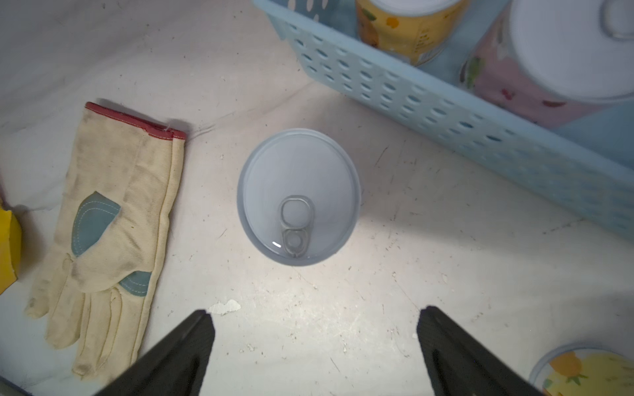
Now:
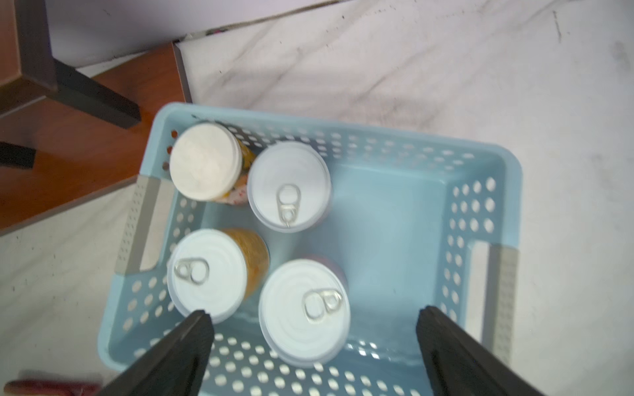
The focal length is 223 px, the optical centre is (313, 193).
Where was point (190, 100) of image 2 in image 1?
out of view
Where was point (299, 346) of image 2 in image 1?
[572, 74]
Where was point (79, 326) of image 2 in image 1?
[170, 62]
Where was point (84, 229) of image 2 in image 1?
out of view
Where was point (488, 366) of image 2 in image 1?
on the gripper
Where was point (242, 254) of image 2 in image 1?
out of view
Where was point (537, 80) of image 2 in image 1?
out of view
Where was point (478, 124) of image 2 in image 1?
out of view
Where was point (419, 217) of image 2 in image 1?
out of view
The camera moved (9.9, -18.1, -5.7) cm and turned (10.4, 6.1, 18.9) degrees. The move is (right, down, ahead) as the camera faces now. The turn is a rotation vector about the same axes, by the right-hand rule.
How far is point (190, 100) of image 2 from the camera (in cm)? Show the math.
In image 1: out of view, so can't triangulate
Depth by eye: about 29.5 cm
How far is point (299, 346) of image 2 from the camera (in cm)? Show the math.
In image 1: (572, 74)
Lens distortion: small, but non-square pixels can throw off triangulation
Depth by eye: about 18.0 cm
